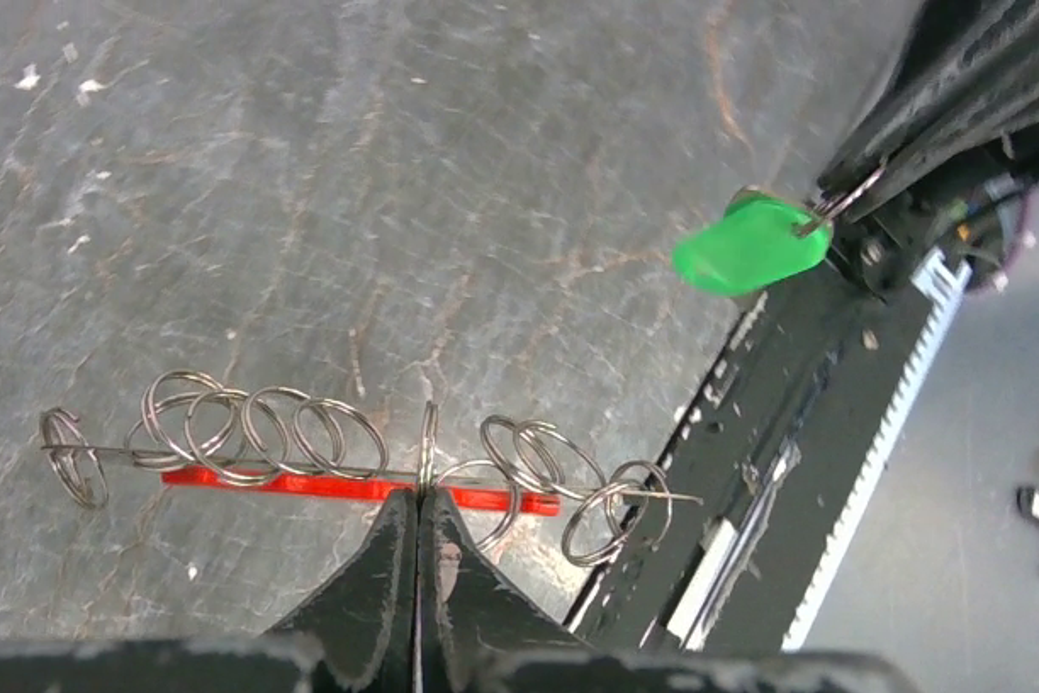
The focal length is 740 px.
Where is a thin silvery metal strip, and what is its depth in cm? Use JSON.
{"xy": [939, 281], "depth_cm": 48.5}
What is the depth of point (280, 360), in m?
0.34
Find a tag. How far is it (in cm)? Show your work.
Pixel: (744, 253)
Opposite edges: (734, 200), (768, 284)
Apparent size = sqrt((768 - 734)^2 + (284 - 200)^2) = 91 px
Real size ≈ 2.0 cm
Depth = focal length * real size / apparent size = 740 * 2.0 / 91 = 16.3 cm
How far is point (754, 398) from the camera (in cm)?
42.1
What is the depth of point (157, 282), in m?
0.33
